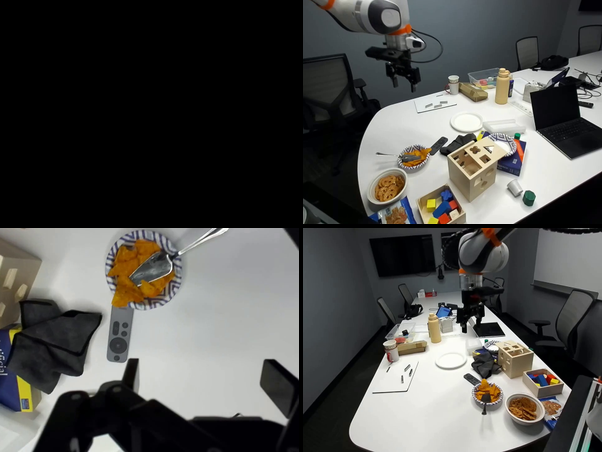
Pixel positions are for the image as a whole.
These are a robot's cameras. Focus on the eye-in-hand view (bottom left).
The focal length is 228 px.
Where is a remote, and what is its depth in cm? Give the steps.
Pixel: (119, 335)
Edges: (109, 333), (130, 335)
Size in pixels = √((130 - 109)² + (335 - 333)²) = 21 px
Real size ≈ 4.8 cm
Distance = focal length · real size / size in pixels = 228 · 4.8 / 21 = 52.1 cm
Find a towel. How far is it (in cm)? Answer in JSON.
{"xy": [52, 343], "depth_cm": 45.6}
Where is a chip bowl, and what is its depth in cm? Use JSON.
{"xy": [126, 268], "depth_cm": 43.9}
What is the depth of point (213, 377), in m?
0.58
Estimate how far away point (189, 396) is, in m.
0.59
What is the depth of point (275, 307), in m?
0.53
